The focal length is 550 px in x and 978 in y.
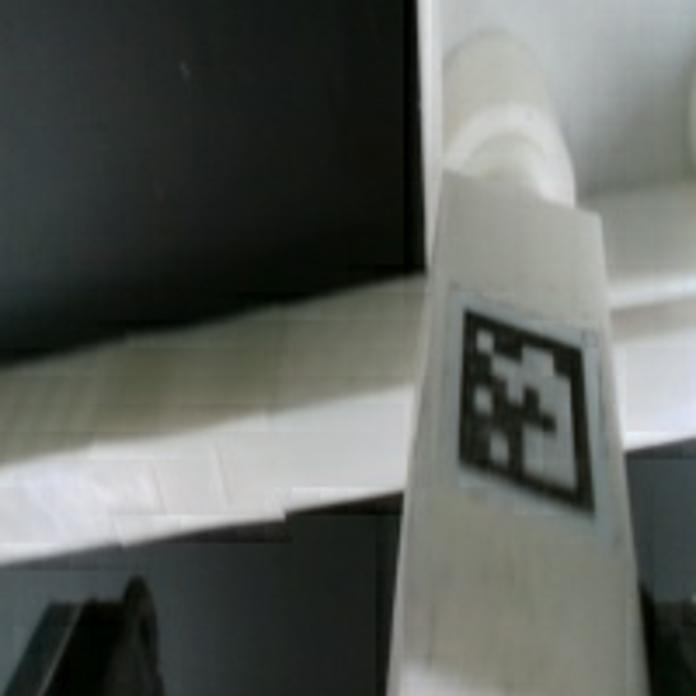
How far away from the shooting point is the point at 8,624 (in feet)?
0.77

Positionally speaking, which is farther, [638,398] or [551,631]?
[638,398]

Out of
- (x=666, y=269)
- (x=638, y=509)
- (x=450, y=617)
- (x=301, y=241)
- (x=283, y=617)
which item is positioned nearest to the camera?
(x=450, y=617)

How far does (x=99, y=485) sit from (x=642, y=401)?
0.487 ft

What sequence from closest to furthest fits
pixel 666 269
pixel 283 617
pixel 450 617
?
pixel 450 617 → pixel 666 269 → pixel 283 617

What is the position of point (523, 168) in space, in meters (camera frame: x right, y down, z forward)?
(0.041, -0.023, 0.127)

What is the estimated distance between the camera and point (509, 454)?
84mm

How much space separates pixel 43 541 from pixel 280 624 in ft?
0.30

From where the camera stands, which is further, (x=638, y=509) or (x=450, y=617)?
(x=638, y=509)

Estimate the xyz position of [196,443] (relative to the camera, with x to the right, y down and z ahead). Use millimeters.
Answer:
(-42, 15, 152)

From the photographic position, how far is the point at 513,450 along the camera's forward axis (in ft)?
0.28

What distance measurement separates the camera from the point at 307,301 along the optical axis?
0.559 ft

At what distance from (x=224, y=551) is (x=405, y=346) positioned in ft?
0.32

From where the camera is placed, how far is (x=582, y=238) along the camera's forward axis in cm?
10.4

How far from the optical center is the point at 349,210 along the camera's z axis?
0.16m

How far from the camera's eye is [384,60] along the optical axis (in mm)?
144

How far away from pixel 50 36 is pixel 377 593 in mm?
152

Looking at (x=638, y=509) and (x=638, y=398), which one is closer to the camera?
(x=638, y=398)

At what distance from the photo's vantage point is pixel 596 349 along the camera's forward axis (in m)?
0.09

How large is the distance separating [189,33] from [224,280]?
43 mm

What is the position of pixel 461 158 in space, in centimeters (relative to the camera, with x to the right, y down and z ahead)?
(2.6, -2.5, 12.7)

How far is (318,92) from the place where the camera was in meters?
0.15

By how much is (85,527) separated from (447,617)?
130mm
